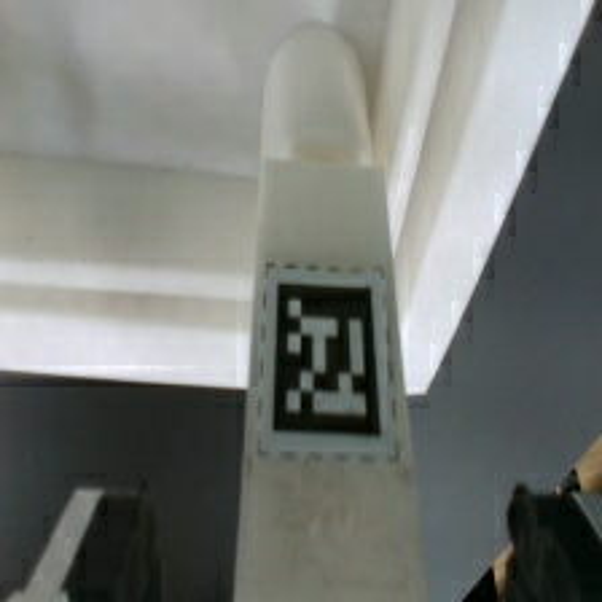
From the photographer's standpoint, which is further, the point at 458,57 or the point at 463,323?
the point at 463,323

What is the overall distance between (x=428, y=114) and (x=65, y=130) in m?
0.11

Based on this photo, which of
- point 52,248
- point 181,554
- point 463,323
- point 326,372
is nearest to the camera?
point 326,372

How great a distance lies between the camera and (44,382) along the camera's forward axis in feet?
0.66

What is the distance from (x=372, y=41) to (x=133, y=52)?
0.233 feet

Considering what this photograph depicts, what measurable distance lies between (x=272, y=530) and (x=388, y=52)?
0.09 m

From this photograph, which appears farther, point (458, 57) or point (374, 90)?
point (374, 90)

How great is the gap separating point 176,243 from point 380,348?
7.9 centimetres

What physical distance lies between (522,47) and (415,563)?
0.237 feet

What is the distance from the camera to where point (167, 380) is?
0.15 metres

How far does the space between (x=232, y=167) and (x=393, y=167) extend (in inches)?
2.27

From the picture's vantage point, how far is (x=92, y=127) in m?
0.14

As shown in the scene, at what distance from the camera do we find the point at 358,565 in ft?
0.23

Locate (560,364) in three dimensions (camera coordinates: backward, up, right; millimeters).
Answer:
(-219, -20, 131)

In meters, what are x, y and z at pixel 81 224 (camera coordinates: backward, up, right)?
(-0.137, 0.013, -0.072)

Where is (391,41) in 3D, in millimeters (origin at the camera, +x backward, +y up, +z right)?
(-124, 42, 25)

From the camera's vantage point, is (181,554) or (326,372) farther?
(181,554)

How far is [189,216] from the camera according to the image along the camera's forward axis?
0.468 feet

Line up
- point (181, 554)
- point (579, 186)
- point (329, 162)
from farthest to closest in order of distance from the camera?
point (181, 554), point (579, 186), point (329, 162)

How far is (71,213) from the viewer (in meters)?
0.14

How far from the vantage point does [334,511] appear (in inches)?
2.91

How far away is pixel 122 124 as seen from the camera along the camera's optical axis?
0.448 feet

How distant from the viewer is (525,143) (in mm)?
113
